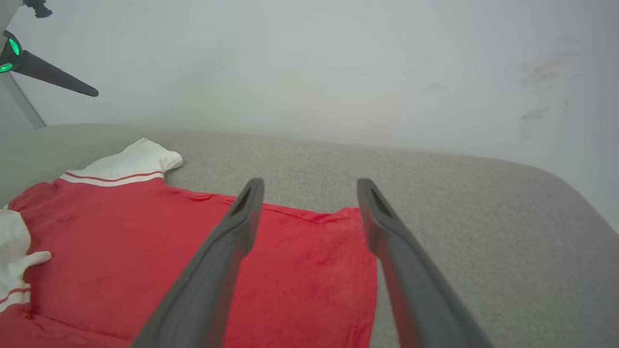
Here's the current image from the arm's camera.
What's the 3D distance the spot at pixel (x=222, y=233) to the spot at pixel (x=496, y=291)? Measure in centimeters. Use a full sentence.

In the real scene, the spot at pixel (x=222, y=233) and the spot at pixel (x=496, y=291) are separated by 25.1 cm, point to point.

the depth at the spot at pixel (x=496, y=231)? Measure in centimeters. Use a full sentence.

Along the camera's viewing axis, the spot at pixel (x=496, y=231) is 25.4 cm out.

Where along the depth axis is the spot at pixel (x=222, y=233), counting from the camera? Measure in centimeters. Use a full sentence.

From where the picture was taken, the spot at pixel (x=222, y=233) is about 7.5 cm away.

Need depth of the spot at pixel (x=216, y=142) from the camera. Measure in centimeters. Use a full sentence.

From the lens, the spot at pixel (x=216, y=142) is about 42.8 cm away.

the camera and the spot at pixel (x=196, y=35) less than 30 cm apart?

No

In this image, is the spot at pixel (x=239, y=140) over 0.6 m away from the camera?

No

